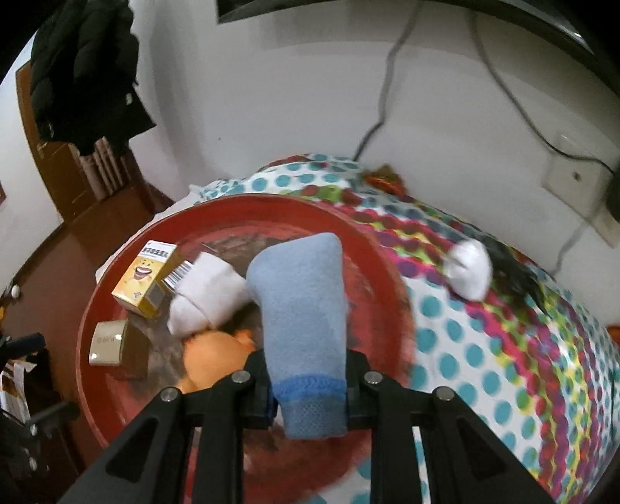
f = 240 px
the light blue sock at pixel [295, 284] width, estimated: 3.0 centimetres.
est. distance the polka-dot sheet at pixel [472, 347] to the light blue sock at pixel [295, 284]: 19.8 centimetres.
